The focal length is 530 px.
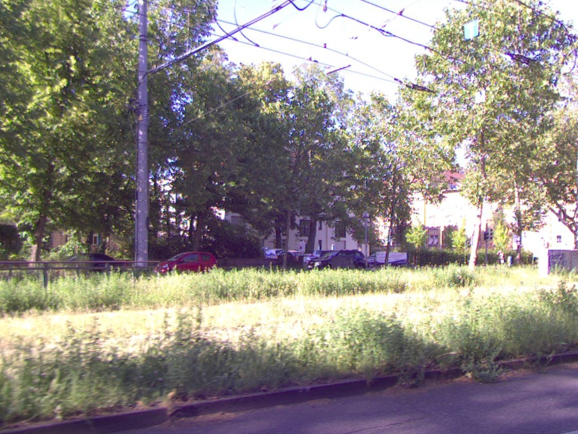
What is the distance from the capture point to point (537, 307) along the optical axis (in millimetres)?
8042

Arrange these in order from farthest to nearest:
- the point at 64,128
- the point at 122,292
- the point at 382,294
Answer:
1. the point at 64,128
2. the point at 382,294
3. the point at 122,292

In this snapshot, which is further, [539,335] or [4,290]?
[4,290]

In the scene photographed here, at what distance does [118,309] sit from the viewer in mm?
10103

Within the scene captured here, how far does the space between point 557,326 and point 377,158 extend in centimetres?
2421

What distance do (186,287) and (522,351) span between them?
25.6 ft

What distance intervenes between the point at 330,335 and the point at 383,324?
0.74 meters

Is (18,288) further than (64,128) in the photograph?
No

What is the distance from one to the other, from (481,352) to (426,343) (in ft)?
2.22

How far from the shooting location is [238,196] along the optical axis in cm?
3699

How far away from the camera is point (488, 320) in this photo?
760 centimetres

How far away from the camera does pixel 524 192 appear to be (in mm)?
41918

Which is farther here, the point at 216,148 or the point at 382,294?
the point at 216,148

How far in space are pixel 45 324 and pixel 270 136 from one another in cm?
2117

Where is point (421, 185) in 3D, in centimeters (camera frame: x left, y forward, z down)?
(-752, 2996, -167)

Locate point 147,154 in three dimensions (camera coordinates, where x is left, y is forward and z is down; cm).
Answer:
(636, 2397, -269)

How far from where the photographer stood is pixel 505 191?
45.1 metres

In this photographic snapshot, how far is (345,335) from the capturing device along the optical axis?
5631 mm

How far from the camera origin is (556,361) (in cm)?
646

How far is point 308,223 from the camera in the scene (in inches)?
2535

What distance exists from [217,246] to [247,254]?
263 cm

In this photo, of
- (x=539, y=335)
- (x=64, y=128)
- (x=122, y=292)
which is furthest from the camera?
(x=64, y=128)

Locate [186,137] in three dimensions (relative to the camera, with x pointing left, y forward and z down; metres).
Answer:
(4.71, 24.38, -3.46)
